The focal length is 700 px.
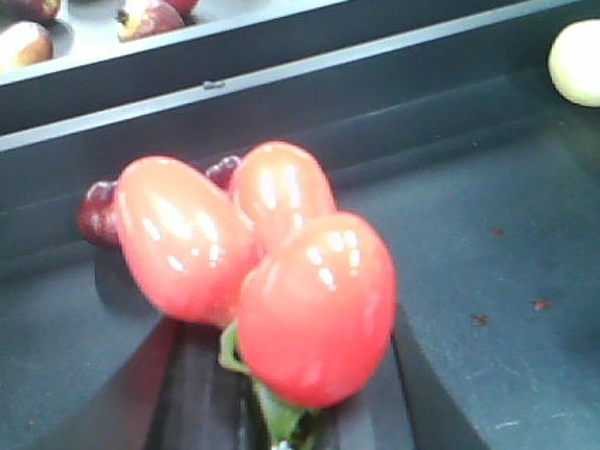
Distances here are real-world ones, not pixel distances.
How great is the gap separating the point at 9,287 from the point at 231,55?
1.124ft

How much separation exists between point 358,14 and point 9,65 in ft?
1.33

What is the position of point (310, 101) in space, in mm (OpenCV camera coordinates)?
(11, -127, 706)

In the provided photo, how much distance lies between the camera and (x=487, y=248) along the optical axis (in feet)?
1.92

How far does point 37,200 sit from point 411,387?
649 millimetres

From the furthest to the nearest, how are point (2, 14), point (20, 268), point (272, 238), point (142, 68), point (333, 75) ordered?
1. point (2, 14)
2. point (142, 68)
3. point (333, 75)
4. point (20, 268)
5. point (272, 238)

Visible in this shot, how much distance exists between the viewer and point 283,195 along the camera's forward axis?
121 mm

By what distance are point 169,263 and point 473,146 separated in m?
0.61

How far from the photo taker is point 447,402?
103 mm

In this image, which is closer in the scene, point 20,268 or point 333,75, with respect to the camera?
point 20,268

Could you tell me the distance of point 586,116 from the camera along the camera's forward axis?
693 mm

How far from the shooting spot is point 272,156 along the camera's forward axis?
137mm

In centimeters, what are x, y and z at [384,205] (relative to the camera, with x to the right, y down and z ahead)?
(7.7, -1.8, 63.6)

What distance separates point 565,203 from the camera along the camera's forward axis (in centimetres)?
61.3

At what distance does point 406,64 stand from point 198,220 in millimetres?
632

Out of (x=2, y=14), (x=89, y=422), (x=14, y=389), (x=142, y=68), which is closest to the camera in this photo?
(x=89, y=422)

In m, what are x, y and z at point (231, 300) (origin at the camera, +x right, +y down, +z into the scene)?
(-0.011, 0.012, 0.110)

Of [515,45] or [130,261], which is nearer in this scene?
[130,261]

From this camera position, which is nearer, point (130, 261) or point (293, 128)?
point (130, 261)

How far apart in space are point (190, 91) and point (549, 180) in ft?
1.15

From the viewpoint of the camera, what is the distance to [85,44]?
2.954 feet

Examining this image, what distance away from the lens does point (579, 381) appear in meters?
0.49

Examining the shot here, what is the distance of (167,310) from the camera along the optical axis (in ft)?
0.38
